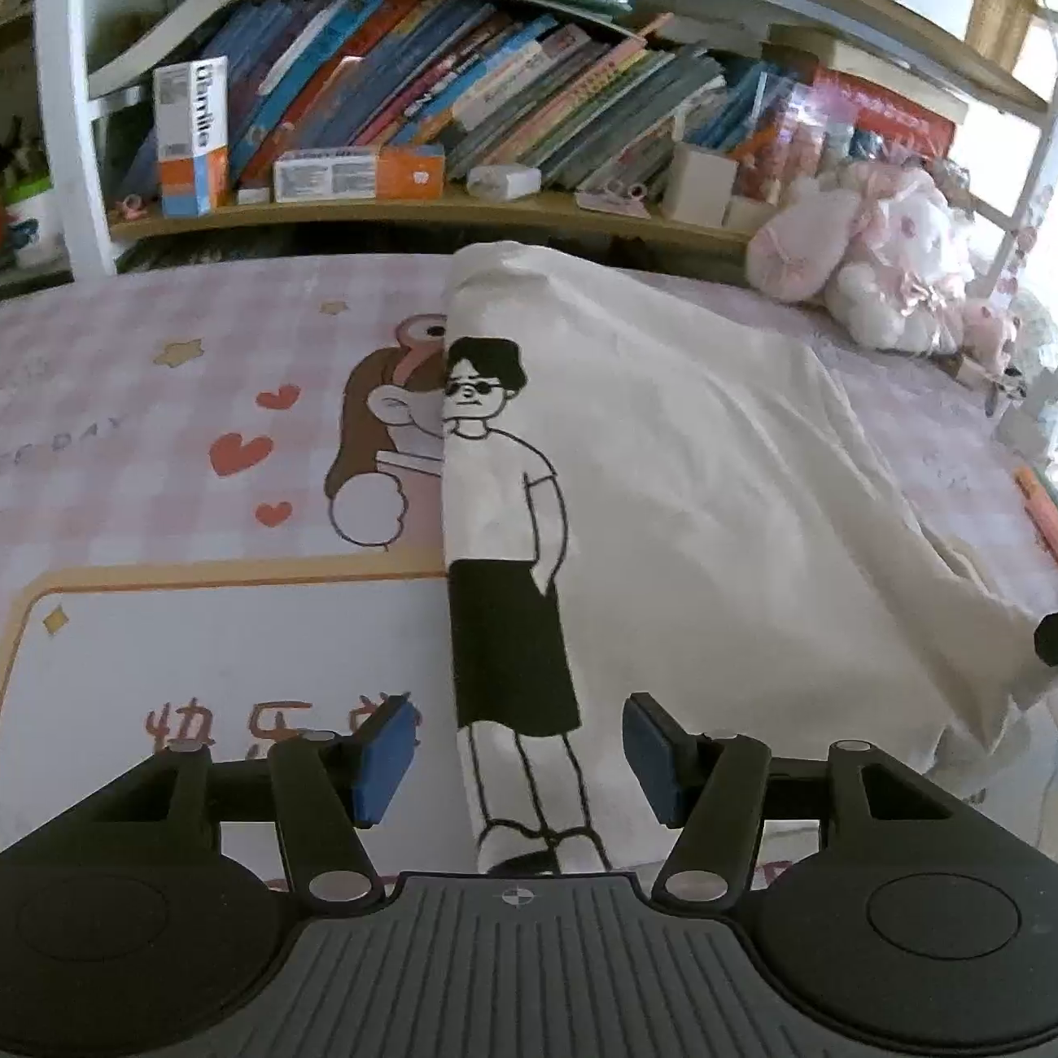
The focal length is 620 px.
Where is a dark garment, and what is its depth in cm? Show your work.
Position in the image: (507, 637)
Opposite edges: (452, 651), (563, 643)
Size in pixels = sqrt((563 - 452)^2 + (651 - 643)^2) = 111 px
Actual size ≈ 3.7 cm
Distance from the camera = focal length * actual size / size in pixels = 620 * 3.7 / 111 = 20.7 cm
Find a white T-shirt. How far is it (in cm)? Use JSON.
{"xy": [493, 472], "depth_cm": 25.4}
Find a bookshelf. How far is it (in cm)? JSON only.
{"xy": [552, 211], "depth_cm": 45.9}
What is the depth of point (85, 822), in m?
0.062
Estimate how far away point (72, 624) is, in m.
0.207
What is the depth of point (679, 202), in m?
0.467
